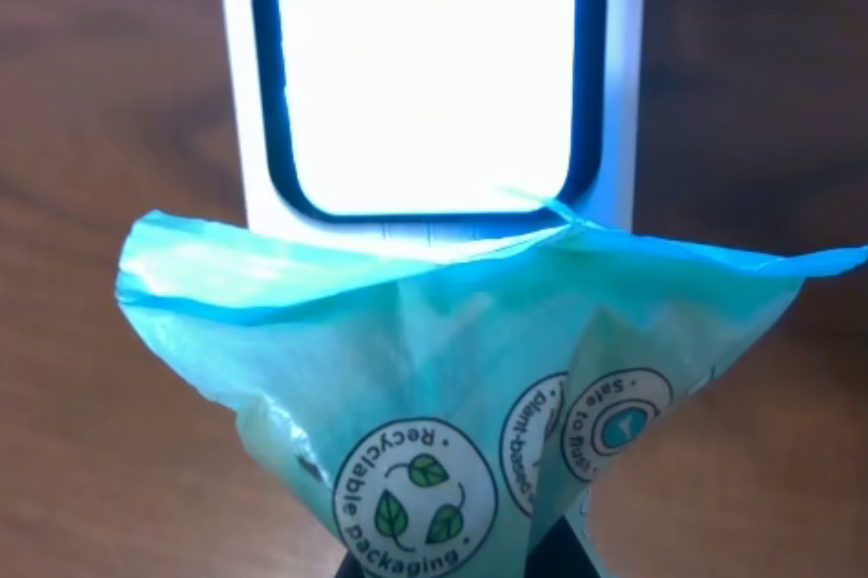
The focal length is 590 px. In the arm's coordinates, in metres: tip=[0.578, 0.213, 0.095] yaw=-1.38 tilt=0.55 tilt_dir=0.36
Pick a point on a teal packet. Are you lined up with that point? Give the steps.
Teal packet: pixel (444, 380)
Spot straight below the gripper: (476, 468)
Error right in the image: about 0.004 m
Error up in the image: about 0.025 m
Image right, in the arm's axes = (cos(yaw), sin(yaw)) = (cos(-1.38), sin(-1.38)) = (0.190, -0.982)
Image up, in the arm's axes = (-sin(yaw), cos(yaw)) = (0.982, 0.190)
Move = error right * image right + error up * image up = 0.004 * (0.190, -0.982) + 0.025 * (0.982, 0.190) = (0.025, 0.001) m
Target = tip + move = (0.578, 0.213) + (0.025, 0.001) = (0.603, 0.214) m
Distance to move = sqrt(0.025^2 + 0.001^2) = 0.025 m
Lined up (within 0.02 m)? 0.025 >= 0.02, so no
